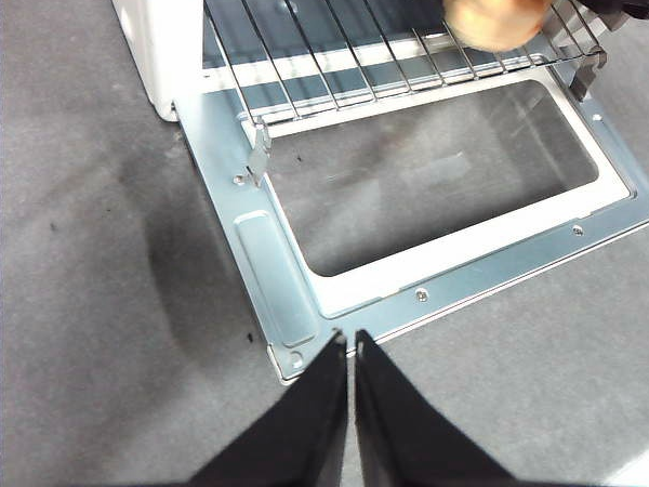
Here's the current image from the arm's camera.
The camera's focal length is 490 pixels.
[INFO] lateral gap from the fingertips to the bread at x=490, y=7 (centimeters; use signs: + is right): 8.3
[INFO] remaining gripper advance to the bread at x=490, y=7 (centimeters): 20.8
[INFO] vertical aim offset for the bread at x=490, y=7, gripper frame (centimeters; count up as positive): 9.2
